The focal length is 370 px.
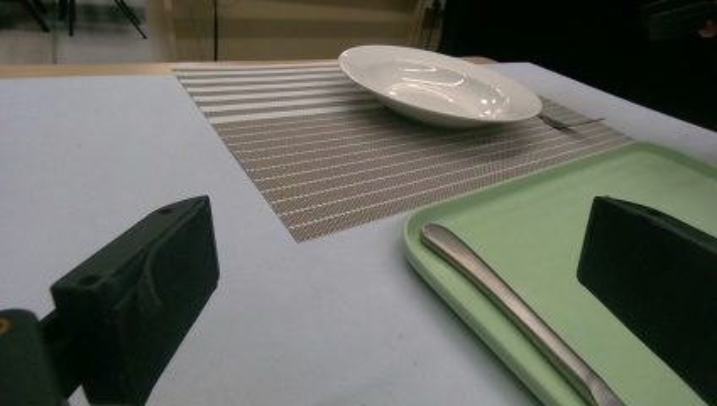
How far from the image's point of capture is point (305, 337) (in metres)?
0.157

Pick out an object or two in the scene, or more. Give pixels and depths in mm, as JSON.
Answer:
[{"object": "knife", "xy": [508, 305], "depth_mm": 178}]

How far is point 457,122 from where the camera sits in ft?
1.068

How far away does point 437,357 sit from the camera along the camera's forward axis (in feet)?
0.523

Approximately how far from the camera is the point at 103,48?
237.4 cm

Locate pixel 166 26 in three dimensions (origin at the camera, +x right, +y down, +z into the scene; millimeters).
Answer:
(-715, -660, 1357)

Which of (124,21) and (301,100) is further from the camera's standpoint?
(124,21)

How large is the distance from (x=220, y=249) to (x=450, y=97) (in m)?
0.335

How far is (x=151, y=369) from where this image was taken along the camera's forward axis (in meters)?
0.064

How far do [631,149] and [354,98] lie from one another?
0.984 ft

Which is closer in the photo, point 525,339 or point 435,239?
point 525,339

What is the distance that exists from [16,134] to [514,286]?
32.5 centimetres

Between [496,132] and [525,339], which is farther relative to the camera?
[496,132]

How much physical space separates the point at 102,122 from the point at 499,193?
11.70 inches

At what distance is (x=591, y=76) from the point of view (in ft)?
3.700

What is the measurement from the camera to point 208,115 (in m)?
0.306

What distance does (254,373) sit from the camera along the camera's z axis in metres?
0.141

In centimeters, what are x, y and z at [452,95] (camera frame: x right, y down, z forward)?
(11.1, -12.7, 43.2)
